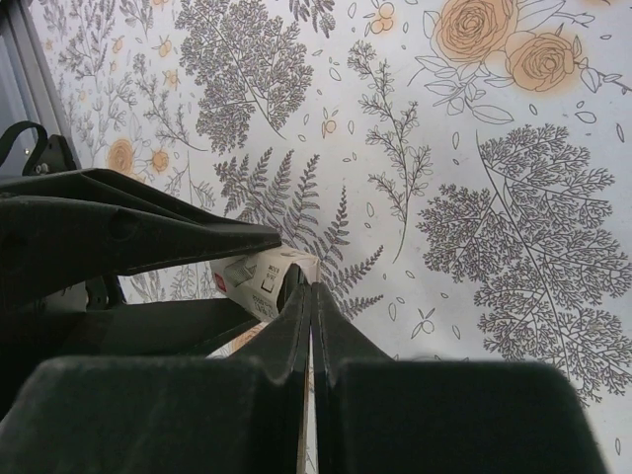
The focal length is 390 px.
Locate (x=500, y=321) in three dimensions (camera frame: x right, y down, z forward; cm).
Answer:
(9.1, 4.0, 19.1)

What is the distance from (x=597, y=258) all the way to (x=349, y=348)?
0.485 ft

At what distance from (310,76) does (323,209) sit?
87 mm

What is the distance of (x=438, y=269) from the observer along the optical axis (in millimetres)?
206

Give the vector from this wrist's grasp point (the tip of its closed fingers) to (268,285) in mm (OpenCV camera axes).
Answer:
(-17, -2, 1)

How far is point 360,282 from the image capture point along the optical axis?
0.752ft

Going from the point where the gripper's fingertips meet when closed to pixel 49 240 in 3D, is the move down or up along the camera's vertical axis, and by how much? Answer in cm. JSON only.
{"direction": "up", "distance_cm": 1.9}

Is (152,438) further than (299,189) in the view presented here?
No

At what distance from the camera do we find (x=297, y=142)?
0.25 metres

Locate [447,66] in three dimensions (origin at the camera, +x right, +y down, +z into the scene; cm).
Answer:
(7.0, -9.3, 20.4)

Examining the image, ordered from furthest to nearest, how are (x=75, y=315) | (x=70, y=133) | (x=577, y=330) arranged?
(x=70, y=133) → (x=577, y=330) → (x=75, y=315)

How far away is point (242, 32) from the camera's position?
0.28m

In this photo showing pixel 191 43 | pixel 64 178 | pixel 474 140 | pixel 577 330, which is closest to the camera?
pixel 64 178

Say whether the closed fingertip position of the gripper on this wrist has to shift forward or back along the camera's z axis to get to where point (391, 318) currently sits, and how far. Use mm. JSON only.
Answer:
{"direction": "forward", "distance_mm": 70}

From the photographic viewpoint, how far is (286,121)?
0.842 ft

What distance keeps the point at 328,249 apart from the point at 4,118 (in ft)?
1.58

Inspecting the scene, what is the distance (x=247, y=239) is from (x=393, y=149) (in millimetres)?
111

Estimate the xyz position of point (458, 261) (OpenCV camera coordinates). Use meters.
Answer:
(0.074, 0.010, 0.201)

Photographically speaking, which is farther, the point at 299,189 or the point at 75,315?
the point at 299,189

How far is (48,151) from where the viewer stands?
1.325 ft

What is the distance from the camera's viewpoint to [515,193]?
0.19m

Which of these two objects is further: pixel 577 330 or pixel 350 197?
pixel 350 197

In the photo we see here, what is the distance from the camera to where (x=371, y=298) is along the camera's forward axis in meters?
0.23

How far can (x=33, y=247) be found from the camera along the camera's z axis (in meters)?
0.09

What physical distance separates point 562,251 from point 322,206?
0.13 m

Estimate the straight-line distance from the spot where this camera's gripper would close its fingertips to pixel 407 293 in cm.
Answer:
8.4

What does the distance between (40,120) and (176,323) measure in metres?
0.41
